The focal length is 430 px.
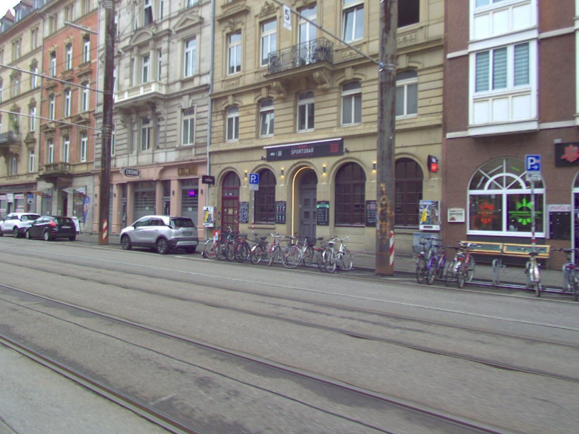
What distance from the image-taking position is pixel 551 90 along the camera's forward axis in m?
13.9

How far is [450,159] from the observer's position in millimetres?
15471

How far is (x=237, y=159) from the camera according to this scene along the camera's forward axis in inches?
834

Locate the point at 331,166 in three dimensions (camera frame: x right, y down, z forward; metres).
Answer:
(1.70, -2.03, 18.16)

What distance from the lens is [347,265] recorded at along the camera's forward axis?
552 inches

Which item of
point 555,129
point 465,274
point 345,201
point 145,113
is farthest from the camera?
point 145,113

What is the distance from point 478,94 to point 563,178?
3480 millimetres

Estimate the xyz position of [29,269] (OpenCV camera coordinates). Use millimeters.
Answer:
(-6560, 1310, 10293)

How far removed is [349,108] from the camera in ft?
59.7

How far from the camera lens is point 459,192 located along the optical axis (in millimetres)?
15316

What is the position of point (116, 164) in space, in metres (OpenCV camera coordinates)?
(-11.49, -3.34, 27.43)

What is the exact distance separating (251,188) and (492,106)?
34.8ft

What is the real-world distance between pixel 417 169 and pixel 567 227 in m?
6.40

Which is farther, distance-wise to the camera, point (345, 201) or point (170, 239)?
point (345, 201)

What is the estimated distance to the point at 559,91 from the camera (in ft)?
45.3

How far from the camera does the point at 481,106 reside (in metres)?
14.6

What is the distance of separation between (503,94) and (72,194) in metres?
28.1

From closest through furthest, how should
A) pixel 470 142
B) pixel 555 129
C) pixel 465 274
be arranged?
pixel 465 274
pixel 555 129
pixel 470 142

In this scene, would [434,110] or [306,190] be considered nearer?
[434,110]

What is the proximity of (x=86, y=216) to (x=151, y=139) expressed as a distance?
8425mm

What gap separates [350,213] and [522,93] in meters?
7.08

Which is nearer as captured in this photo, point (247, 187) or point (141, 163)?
point (247, 187)

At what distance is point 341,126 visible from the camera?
715 inches
